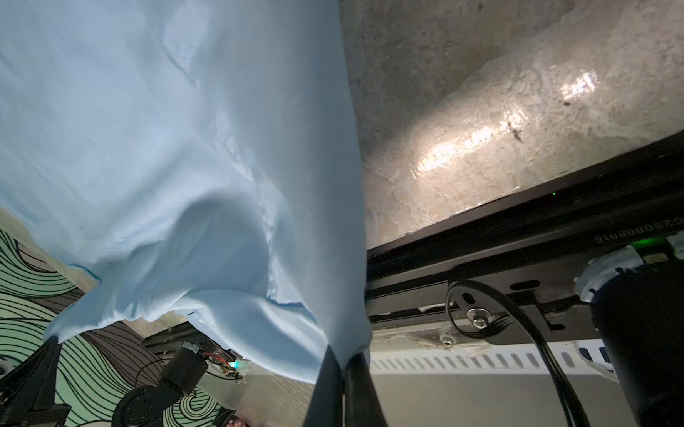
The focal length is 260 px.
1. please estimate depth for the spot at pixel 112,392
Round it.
0.63 meters
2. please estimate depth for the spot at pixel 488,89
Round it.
0.12 meters
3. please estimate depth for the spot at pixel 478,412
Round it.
0.28 meters
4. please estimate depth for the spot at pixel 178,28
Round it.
0.13 meters
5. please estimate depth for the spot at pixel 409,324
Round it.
0.23 meters
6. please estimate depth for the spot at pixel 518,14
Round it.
0.10 meters
